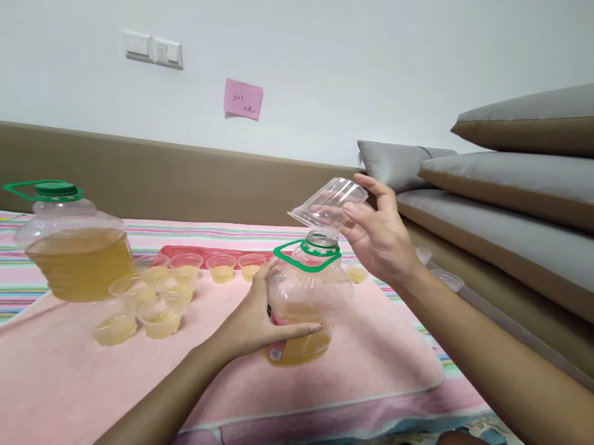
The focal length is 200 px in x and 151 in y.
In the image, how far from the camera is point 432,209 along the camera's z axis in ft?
2.143

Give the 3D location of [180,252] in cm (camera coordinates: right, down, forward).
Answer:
(-32.6, 11.2, 54.7)

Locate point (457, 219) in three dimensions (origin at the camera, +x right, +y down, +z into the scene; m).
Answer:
(0.464, -0.012, 0.579)

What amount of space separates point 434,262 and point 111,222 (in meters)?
0.827

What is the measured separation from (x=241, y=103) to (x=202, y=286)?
0.877m

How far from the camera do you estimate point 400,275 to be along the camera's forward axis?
197 millimetres

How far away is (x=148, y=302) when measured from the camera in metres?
0.376

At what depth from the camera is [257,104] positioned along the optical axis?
2.612ft

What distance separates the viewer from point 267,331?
235 mm

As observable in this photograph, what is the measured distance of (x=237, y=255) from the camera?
0.597 metres

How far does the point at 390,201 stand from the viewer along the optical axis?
21.8 centimetres

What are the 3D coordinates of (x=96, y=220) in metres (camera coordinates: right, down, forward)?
(-0.346, -0.004, 0.336)

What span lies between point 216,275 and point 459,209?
72.2 cm

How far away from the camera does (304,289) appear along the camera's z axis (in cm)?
24.4

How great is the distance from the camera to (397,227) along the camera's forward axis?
0.205 meters
